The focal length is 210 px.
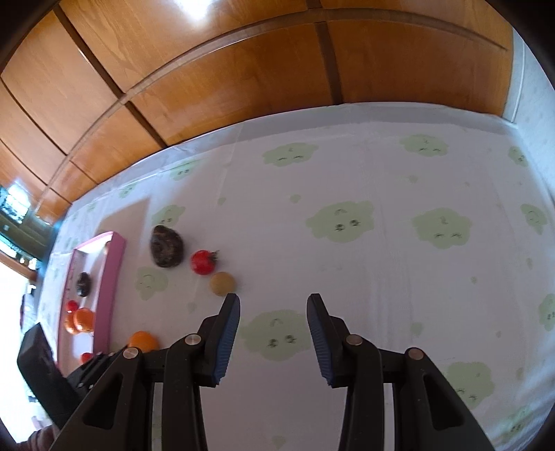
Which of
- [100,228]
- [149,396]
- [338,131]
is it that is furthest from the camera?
[100,228]

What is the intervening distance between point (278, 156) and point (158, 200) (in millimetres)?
202

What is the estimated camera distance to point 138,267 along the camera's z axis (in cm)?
25.5

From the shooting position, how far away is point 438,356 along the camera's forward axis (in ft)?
0.37

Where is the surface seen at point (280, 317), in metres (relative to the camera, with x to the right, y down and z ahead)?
(0.006, 0.064, 0.173)

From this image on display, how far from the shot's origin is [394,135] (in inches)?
8.62

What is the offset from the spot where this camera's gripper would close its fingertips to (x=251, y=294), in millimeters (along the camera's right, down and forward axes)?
(-21, 11, 61)

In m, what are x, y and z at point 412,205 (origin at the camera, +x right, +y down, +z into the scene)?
(0.137, -0.036, 0.176)

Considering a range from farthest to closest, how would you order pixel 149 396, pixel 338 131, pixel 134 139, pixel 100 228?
1. pixel 134 139
2. pixel 100 228
3. pixel 338 131
4. pixel 149 396

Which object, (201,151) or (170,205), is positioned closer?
(170,205)

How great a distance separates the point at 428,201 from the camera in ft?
0.56

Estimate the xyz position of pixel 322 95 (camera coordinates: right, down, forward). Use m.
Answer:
(0.081, -0.243, 0.287)

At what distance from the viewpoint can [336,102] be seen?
0.968 ft

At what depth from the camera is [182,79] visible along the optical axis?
0.27 metres

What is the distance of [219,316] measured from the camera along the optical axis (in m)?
0.09

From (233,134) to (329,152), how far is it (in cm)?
17.2

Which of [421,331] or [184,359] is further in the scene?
[421,331]

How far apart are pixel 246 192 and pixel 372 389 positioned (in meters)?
0.23

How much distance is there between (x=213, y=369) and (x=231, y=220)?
18.9 centimetres

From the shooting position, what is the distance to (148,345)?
0.578 feet

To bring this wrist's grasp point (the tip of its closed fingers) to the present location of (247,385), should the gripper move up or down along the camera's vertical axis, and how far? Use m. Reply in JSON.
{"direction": "down", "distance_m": 0.087}

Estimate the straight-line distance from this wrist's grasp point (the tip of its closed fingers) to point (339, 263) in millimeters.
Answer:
76

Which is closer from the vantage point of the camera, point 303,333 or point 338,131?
point 303,333

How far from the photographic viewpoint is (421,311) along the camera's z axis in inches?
5.36

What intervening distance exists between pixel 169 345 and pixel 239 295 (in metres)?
0.10

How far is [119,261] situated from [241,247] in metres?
0.22

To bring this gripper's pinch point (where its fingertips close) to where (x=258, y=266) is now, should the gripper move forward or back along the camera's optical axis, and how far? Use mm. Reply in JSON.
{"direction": "forward", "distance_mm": 72}
